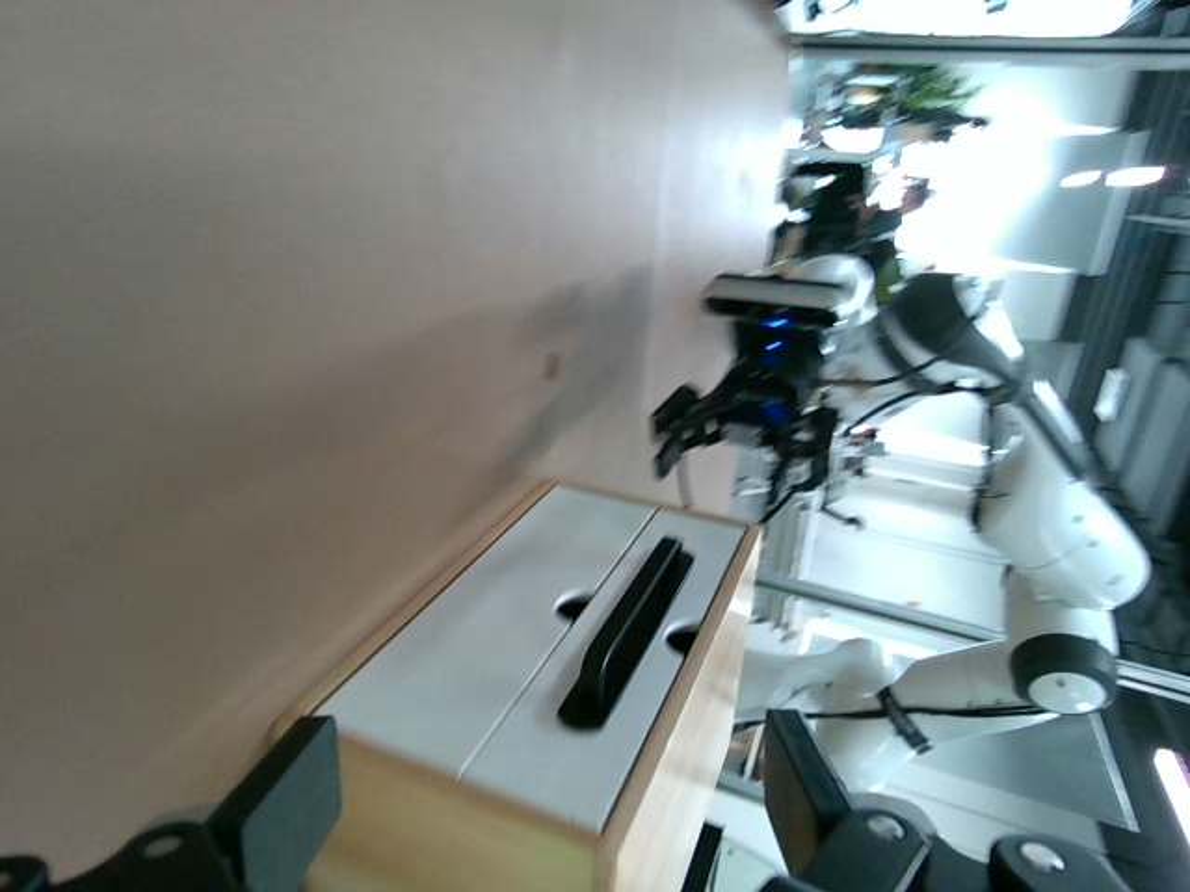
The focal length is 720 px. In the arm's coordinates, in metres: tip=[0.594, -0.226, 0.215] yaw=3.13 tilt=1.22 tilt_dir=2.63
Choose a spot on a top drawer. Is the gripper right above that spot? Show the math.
Top drawer: pixel (558, 744)
Going straight down, the gripper lands: left of the picture
Error right in the picture ≈ 0.129 m
Error up in the picture ≈ -0.205 m
Picture right, in the arm's axes = (cos(yaw), sin(yaw)) = (cos(3.13), sin(3.13)) = (-1.000, 0.012)
Picture up, in the arm's axes = (-sin(yaw), cos(yaw)) = (-0.012, -1.000)
Move = error right × picture right + error up × picture up = 0.129 × (-1.000, 0.012) + (-0.205) × (-0.012, -1.000) = (-0.127, 0.207) m
New position = tip + move = (0.594, -0.226) + (-0.127, 0.207) = (0.467, -0.019) m
Distance to move = √((-0.127)² + 0.207²) = 0.243 m
Lined up (within 0.02 m)? 0.243 ≥ 0.02, so no
